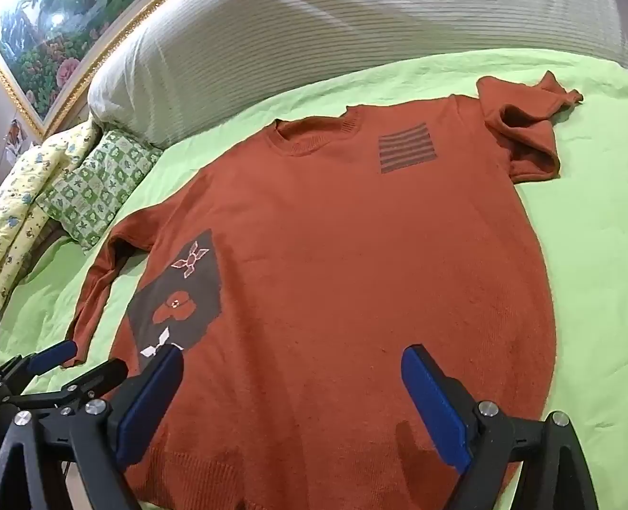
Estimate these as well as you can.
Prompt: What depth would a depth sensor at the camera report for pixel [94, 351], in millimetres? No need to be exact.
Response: about 296 millimetres

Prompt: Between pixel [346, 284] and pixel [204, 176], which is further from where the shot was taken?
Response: pixel [204, 176]

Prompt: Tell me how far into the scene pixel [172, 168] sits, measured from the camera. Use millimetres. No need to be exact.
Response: about 586 millimetres

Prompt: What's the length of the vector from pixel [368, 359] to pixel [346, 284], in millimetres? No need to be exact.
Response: about 68 millimetres

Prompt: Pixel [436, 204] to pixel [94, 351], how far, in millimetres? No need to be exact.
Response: about 438 millimetres

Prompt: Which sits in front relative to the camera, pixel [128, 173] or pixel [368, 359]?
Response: pixel [368, 359]

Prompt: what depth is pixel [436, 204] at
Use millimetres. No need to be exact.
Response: about 237 millimetres

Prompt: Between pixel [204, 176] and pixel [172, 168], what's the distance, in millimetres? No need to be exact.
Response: about 192 millimetres

